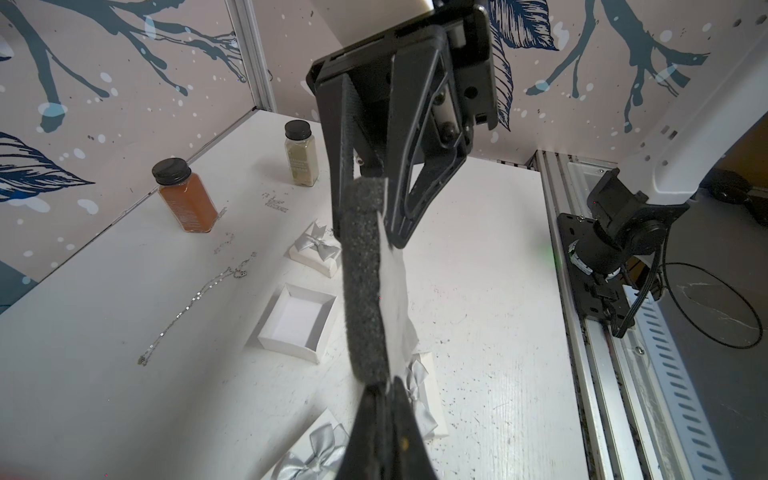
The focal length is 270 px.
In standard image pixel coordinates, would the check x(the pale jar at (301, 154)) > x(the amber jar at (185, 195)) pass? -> yes
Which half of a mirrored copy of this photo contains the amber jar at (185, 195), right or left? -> right
